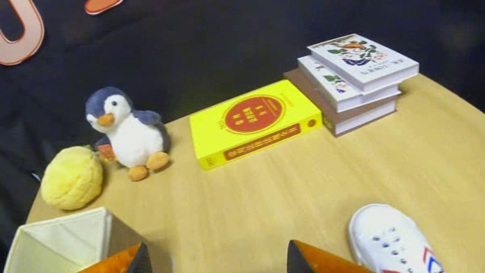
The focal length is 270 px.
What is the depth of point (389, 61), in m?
0.442
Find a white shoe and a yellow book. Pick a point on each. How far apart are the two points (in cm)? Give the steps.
White shoe: pixel (392, 252), depth ≈ 22.2 cm
Yellow book: pixel (237, 127), depth ≈ 53.4 cm
Gap across the image ≈ 22.7 cm
Depth gap = 53.4 - 22.2 = 31.2 cm
Distance = √(gap across the image² + depth gap²) = √(22.7² + 31.2²) = 38.6 cm
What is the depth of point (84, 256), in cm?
36.0
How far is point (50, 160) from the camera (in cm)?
89.6
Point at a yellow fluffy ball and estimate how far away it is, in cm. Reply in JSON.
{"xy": [71, 184], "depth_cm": 50.0}
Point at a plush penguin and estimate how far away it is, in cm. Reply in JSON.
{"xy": [132, 127], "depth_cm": 53.8}
